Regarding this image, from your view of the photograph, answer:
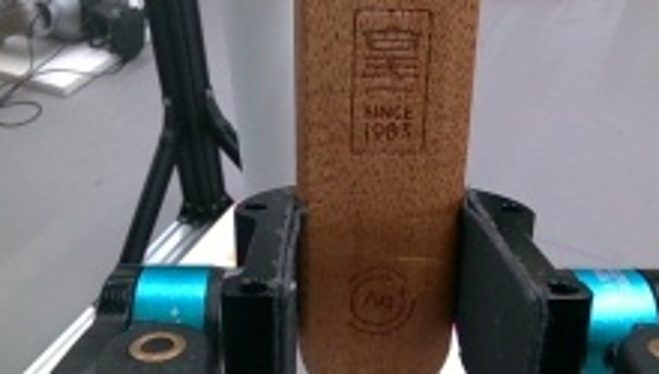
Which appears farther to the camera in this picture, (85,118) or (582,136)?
(85,118)

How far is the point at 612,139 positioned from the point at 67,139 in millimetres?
1571

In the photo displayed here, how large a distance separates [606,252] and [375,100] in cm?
154.8

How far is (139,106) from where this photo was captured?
2044 millimetres

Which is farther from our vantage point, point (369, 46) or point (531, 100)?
point (531, 100)

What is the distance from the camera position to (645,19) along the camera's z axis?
2429 mm

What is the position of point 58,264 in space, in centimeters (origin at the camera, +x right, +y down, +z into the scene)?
(-63.7, 18.3, 150.5)

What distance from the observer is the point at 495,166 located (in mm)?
1759

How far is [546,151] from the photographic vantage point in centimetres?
180.1

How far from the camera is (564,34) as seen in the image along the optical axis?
234.7 centimetres

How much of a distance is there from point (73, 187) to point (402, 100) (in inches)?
70.36

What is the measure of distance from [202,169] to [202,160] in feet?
0.07

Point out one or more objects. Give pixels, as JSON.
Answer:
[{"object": "spatula", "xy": [384, 225]}]

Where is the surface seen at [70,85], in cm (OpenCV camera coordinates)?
(-84.6, -33.2, 211.3)

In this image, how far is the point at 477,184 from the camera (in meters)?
1.70

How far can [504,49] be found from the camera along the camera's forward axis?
2265mm

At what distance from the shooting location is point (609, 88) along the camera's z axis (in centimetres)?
205.0

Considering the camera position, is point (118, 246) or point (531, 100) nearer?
point (118, 246)
